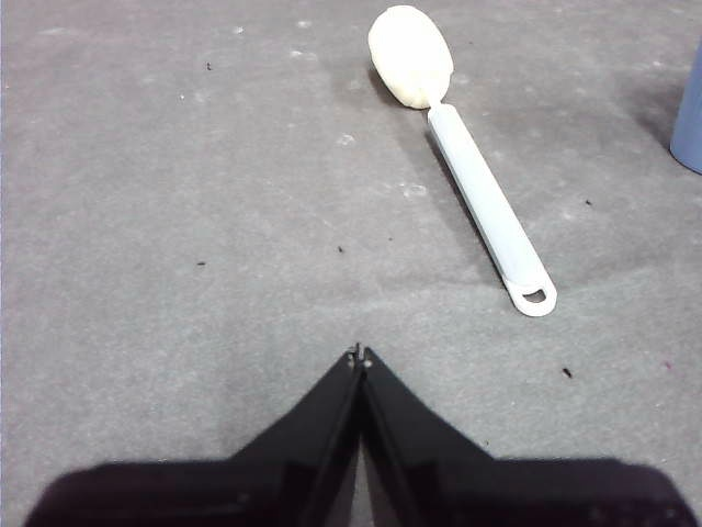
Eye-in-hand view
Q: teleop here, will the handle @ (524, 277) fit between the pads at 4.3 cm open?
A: yes
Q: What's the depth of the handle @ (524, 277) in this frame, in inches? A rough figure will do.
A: ~9 in
